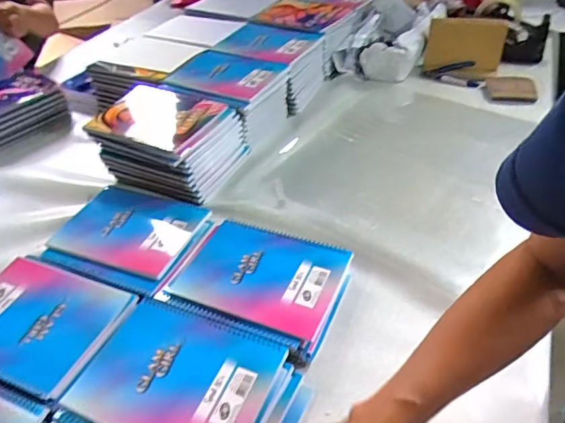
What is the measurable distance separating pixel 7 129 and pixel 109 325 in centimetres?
62.8

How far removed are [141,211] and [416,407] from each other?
19.84 inches

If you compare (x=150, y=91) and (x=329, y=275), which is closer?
(x=329, y=275)

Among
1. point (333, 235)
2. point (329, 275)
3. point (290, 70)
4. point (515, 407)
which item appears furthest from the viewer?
point (290, 70)

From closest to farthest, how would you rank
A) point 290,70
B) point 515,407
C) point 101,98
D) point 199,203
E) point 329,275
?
point 515,407, point 329,275, point 199,203, point 290,70, point 101,98

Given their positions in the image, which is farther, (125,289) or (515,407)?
(125,289)

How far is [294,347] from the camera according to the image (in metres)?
0.512

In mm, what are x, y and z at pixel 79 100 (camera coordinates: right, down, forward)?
(-467, -257, 1039)

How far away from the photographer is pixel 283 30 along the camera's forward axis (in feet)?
3.454

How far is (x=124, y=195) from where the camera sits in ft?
2.451

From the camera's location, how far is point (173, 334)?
1.718 ft

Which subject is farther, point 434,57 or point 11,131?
point 434,57

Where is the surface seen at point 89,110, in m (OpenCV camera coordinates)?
(-0.446, -0.234, 1.040)

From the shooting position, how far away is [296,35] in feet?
3.317

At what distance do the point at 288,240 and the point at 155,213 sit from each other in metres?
0.222

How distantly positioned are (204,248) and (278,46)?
53.7cm

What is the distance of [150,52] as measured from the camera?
1.114 meters

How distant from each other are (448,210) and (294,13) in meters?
0.697

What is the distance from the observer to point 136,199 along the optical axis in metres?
0.739

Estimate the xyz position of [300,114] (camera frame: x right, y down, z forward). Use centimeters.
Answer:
(4.0, -20.8, 96.4)

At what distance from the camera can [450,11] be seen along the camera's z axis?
3.874 ft

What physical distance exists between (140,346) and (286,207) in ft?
1.060

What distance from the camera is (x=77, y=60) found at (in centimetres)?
134.4
